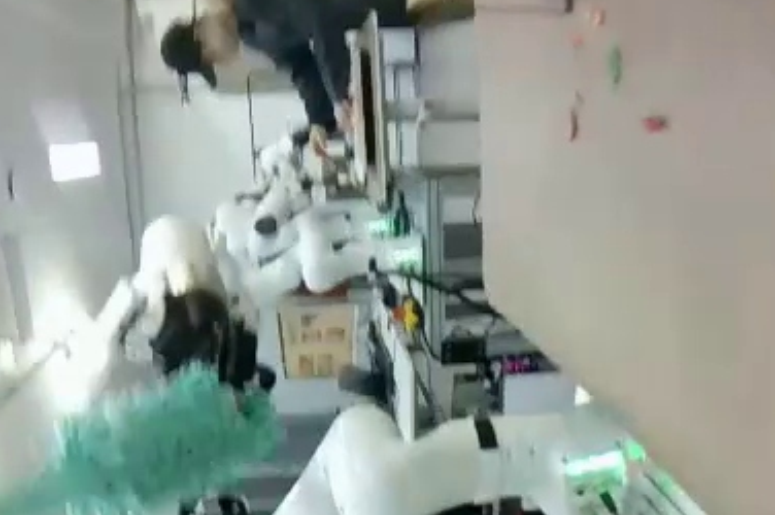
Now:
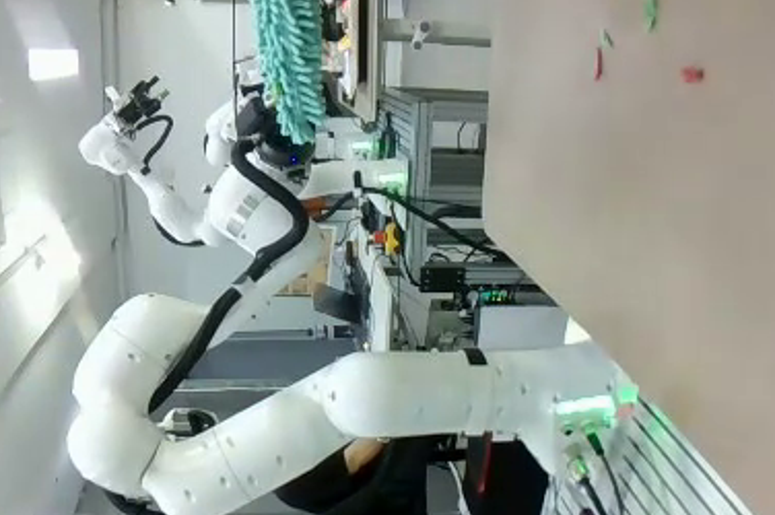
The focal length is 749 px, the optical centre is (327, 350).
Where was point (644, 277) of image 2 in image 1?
[628, 329]
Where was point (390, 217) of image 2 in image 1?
[408, 294]
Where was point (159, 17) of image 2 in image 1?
[178, 112]
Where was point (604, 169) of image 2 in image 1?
[586, 227]
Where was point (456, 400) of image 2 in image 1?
[467, 465]
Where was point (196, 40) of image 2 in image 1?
[216, 133]
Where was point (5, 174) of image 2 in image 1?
[30, 270]
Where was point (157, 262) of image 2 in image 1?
hidden
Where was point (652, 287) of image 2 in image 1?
[636, 338]
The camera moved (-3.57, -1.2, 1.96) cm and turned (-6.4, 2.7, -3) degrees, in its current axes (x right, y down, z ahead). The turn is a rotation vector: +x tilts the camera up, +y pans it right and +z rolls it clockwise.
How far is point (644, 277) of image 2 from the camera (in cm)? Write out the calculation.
Same point in image 1: (628, 329)
Lens distortion: too large to triangulate
Estimated depth: about 59.1 cm
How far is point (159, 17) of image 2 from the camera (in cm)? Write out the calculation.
Same point in image 1: (178, 112)
Lens distortion: too large to triangulate
Estimated depth: about 490.5 cm
